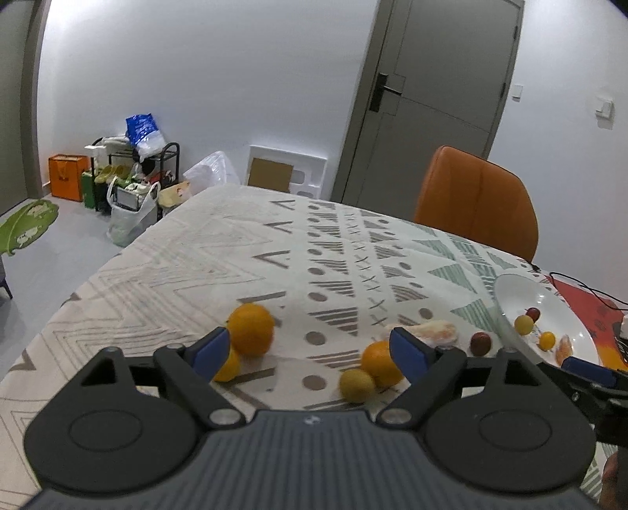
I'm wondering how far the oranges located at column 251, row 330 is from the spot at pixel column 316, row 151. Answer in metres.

~1.572 m

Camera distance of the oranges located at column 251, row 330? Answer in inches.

About 8.1 in from the camera.

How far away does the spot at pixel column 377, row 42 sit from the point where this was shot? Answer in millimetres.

It's roughly 1244 mm from the lens.

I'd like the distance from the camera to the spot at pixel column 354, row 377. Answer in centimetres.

Close to 20.2 cm.

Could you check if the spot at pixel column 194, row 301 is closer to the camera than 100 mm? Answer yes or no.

no

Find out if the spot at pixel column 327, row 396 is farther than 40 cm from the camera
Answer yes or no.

no

